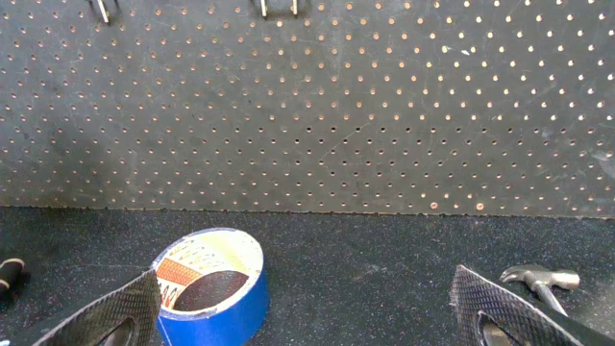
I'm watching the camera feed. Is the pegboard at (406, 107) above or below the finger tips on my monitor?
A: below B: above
B: above
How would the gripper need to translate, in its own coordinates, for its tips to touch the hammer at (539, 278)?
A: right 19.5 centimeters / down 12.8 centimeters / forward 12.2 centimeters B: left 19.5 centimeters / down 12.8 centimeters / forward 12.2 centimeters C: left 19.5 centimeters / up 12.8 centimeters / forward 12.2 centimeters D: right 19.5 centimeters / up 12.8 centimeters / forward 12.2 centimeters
A: right 19.5 centimeters / down 12.8 centimeters / forward 12.2 centimeters
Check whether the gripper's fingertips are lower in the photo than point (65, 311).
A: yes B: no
B: no
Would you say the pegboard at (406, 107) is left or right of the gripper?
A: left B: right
B: right
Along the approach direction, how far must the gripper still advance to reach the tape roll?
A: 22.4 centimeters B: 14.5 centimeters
B: 14.5 centimeters
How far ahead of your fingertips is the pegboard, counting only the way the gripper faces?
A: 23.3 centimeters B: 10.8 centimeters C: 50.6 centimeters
A: 23.3 centimeters
